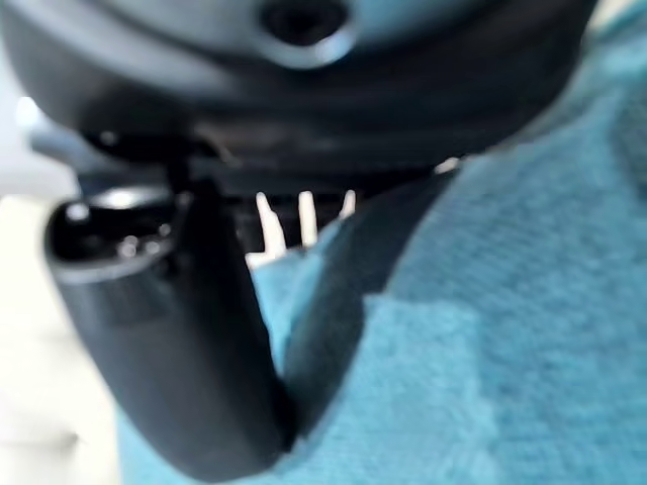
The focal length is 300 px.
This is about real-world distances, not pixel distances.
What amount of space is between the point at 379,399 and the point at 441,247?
43 mm

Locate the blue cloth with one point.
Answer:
[486,334]

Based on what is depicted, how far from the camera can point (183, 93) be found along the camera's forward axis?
4.5cm

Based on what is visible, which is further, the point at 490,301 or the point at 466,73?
the point at 490,301

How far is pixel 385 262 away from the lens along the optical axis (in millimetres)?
75

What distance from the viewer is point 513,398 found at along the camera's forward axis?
0.200 ft

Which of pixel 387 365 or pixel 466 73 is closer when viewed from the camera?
pixel 466 73

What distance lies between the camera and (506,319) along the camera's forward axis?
0.06m

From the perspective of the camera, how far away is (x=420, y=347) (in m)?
0.08

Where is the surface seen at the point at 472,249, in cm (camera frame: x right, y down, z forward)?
(3.4, -0.1, 6.9)

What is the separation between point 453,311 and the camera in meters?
0.07

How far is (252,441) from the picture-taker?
0.08 m

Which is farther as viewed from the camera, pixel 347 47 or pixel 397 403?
pixel 397 403

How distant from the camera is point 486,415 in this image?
0.212 ft

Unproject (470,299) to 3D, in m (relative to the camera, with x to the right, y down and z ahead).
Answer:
(0.033, 0.010, 0.069)

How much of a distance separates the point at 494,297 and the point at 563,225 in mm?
19

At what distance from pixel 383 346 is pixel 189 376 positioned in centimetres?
4.5

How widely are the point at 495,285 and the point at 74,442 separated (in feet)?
2.41
